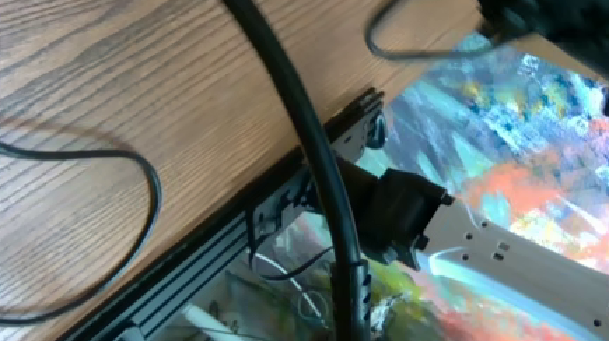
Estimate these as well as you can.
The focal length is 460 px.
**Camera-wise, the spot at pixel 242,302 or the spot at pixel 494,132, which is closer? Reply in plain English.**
That would be the spot at pixel 494,132.

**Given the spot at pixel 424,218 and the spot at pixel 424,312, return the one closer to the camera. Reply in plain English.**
The spot at pixel 424,218 sits closer.

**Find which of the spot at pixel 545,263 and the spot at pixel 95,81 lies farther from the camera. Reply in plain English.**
I think the spot at pixel 545,263.

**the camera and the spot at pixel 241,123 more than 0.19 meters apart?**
Yes

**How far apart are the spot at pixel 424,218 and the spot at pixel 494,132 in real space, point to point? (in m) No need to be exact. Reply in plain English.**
It's about 0.66 meters.

